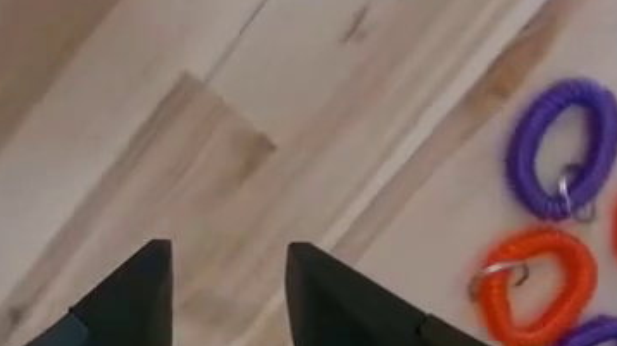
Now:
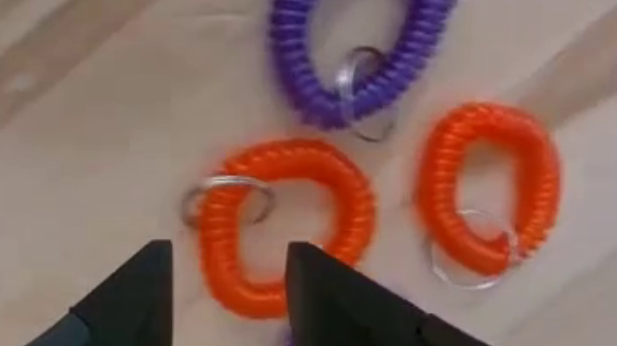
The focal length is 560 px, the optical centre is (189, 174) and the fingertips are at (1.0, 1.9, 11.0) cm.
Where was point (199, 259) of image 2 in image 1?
[484, 319]
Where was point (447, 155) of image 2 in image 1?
out of view
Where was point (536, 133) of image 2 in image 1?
out of view
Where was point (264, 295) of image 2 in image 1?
[531, 333]
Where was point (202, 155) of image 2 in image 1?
[477, 254]
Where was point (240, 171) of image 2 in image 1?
[503, 258]
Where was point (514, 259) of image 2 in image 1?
out of view
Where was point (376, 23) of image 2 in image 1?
[573, 148]
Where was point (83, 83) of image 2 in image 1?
[399, 229]
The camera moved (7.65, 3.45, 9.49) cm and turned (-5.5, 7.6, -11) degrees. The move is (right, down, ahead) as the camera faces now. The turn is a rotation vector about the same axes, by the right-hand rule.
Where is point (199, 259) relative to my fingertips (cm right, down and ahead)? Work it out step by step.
In image 1: (484, 319)
Lens distortion: small
Without the rotation = (484, 319) rotated by (5.5, -7.6, 11) degrees = (365, 299)
Shift in x = 365 - 199 = 166 px
Pixels from centre = 365 - 189 = 176 px
Depth = (focal length * move right - pixels from centre * move ahead) / shift = (560 * 7.65 - 176 * 9.49) / 166 = (4284 - 1670.24) / 166 = 2613.76 / 166 = 15.7 cm
Right of the camera = (x - centre x) * depth / focal length = (199 - 189) * 15.7 / 560 = 0.3 cm
Down from the camera = (y - centre y) * depth / focal length = (259 - 174) * 15.7 / 560 = 2.4 cm
From the fingertips = (right, down, depth) - fingertips = (0.3, 2.4, 15.7) - (1.0, 1.9, 11.0) = (-0.7, 0.5, 4.7) cm
Between the fingers? no
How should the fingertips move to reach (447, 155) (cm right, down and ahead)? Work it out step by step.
In image 1: out of view, so can't triangulate
Depth by eye ~ 16.5 cm
Right of the camera = (x - centre x) * depth / focal length = (447 - 189) * 16.5 / 560 = 7.6 cm
Down from the camera = (y - centre y) * depth / focal length = (155 - 174) * 16.5 / 560 = -0.6 cm
From the fingertips = (right, down, depth) - fingertips = (7.6, -0.6, 16.5) - (1.0, 1.9, 11.0) = (6.6, -2.5, 5.5) cm
Between the fingers? no
